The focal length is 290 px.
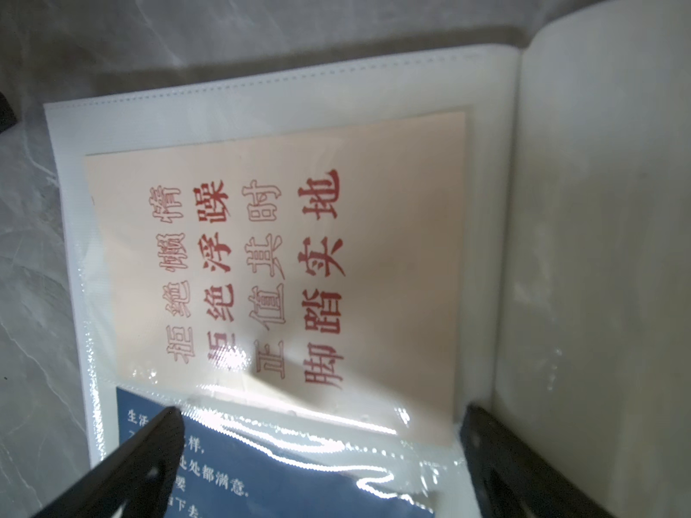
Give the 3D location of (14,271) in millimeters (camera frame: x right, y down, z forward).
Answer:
(-168, 6, 134)

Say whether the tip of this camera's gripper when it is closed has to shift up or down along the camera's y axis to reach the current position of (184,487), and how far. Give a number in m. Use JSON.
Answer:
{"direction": "down", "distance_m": 0.044}

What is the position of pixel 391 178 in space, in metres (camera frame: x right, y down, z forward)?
(0.013, -0.022, 0.085)

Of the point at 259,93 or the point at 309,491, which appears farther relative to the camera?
the point at 309,491

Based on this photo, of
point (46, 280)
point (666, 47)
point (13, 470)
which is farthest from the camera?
point (13, 470)

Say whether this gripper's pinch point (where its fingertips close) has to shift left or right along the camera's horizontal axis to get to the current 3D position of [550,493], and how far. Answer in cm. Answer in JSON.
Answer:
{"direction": "right", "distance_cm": 5.1}

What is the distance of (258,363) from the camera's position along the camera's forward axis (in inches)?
4.01

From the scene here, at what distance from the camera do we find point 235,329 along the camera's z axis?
10.0cm

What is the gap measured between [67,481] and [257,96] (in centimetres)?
21.7

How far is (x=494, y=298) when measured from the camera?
3.42 inches

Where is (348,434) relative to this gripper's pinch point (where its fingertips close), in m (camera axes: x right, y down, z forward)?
(0.008, 0.005, 0.004)

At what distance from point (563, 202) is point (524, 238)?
1.2 cm

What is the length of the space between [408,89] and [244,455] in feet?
0.437

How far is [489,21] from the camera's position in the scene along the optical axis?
0.243 ft

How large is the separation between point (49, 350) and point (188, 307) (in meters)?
0.103

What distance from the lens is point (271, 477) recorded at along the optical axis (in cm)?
11.2

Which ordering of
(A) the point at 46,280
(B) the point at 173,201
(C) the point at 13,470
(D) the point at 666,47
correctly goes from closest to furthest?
(D) the point at 666,47 < (B) the point at 173,201 < (A) the point at 46,280 < (C) the point at 13,470

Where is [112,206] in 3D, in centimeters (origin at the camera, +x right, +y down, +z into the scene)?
(-9.0, -1.9, 10.4)

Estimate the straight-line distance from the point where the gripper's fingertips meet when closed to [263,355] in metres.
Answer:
0.029

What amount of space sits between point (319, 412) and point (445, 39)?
0.110 meters

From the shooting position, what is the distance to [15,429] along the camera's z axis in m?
0.155

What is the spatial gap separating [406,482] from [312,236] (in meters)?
0.082

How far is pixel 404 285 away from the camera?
9.1cm

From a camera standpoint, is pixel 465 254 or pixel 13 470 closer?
pixel 465 254

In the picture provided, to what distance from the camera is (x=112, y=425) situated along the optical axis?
0.435 ft

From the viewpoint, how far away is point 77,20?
0.102 meters
